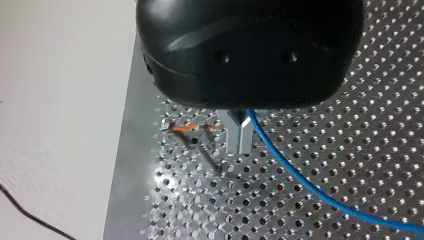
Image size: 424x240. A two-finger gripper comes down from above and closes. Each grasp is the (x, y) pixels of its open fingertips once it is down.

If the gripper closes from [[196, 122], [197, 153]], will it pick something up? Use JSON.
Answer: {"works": true}

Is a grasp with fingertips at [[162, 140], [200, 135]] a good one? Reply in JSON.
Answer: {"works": false, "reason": "finger_hits_object"}

